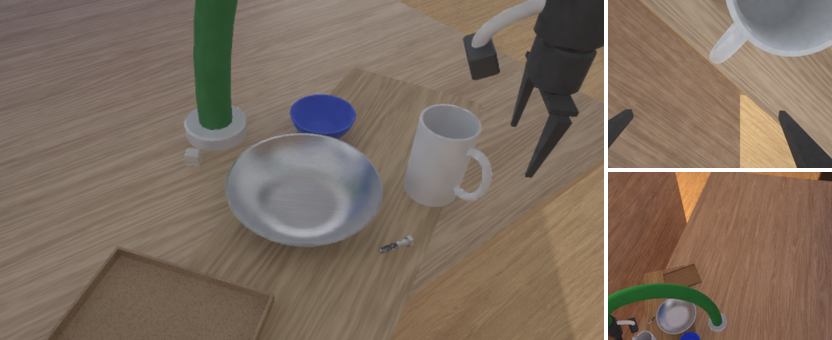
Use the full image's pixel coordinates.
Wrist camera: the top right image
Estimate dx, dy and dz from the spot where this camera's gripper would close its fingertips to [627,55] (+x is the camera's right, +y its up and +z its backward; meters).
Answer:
(-0.332, 0.124, -0.551)

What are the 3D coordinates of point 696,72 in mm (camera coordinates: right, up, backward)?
(-128, 65, -943)

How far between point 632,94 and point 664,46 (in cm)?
41.5

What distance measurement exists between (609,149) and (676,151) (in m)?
0.174

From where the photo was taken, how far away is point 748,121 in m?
1.298

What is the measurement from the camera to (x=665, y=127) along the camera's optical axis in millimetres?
548

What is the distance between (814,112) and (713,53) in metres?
0.187

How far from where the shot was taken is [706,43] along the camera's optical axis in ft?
0.661

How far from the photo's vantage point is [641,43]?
761mm

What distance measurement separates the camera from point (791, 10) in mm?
170

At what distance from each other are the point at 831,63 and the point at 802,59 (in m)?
0.035

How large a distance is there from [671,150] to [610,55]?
37.4 centimetres

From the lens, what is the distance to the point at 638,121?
498 millimetres

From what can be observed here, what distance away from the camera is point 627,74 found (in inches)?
23.18

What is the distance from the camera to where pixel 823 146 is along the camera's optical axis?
25.2cm

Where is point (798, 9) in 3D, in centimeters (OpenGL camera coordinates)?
(7.4, 7.0, -15.4)

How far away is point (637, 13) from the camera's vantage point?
0.916 meters

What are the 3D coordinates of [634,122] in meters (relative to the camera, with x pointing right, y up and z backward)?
(-0.235, -0.108, -0.485)

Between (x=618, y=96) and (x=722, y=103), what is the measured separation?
0.514 meters
